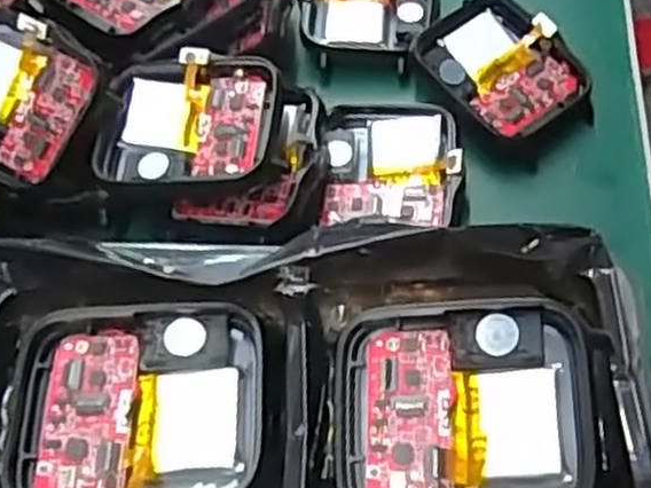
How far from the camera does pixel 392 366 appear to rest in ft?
0.478

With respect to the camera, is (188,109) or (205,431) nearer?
(205,431)

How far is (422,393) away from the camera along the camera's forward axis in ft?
0.469

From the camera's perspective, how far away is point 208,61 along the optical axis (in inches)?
8.27

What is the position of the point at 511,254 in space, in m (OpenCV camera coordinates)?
(0.033, 0.002, 0.147)

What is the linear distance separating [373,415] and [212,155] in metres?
0.083

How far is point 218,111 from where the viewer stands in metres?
0.207

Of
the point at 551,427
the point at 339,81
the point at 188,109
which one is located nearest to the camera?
the point at 551,427

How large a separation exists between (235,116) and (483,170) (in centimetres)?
6.6

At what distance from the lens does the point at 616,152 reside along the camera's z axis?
8.65 inches

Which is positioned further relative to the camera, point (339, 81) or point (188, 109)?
point (339, 81)

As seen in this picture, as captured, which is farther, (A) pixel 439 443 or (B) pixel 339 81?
(B) pixel 339 81

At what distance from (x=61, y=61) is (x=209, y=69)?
0.034 m

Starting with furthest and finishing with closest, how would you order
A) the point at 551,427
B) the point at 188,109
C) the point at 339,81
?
the point at 339,81, the point at 188,109, the point at 551,427

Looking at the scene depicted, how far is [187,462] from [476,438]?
49mm

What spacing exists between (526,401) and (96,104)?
0.124m

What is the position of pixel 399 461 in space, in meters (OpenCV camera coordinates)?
(0.013, 0.036, 0.140)

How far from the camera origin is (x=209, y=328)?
0.514ft

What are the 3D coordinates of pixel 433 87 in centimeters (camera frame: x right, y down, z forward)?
(2.9, -4.1, 21.9)

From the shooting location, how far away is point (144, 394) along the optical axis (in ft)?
0.502

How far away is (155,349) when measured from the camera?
155 mm

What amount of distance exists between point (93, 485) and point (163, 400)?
0.058ft

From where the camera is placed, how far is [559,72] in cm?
22.6
